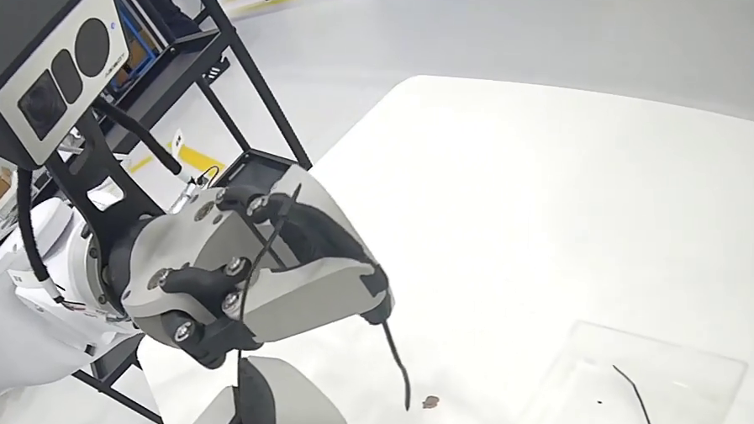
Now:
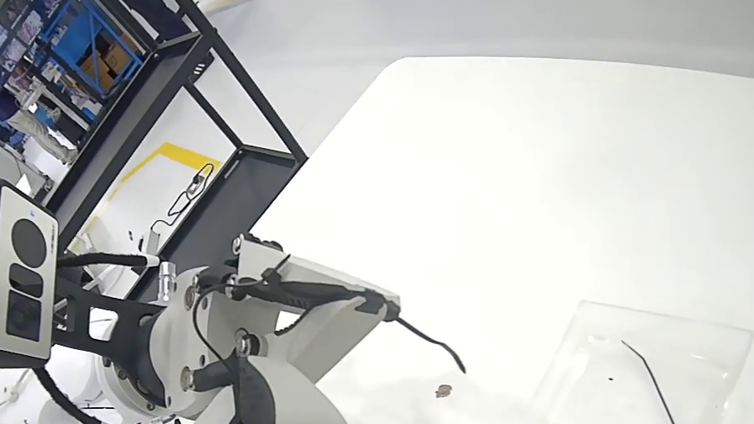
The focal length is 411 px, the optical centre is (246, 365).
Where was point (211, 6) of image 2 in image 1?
[232, 13]
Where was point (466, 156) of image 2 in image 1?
[472, 172]
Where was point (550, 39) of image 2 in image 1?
[559, 78]
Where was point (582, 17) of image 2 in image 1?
[592, 59]
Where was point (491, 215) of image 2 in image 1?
[491, 232]
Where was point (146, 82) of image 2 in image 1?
[158, 77]
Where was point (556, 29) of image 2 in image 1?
[566, 69]
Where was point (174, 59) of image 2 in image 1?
[189, 54]
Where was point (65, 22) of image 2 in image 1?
hidden
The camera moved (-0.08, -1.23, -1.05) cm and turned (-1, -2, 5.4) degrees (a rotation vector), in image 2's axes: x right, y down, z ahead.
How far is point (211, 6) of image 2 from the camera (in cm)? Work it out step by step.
Match in image 1: (232, 13)
Lens distortion: too large to triangulate
Estimated depth ≈ 396.9 cm
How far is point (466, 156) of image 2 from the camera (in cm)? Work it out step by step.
Match in image 1: (472, 172)
Lens distortion: too large to triangulate
Estimated depth ≈ 43.1 cm
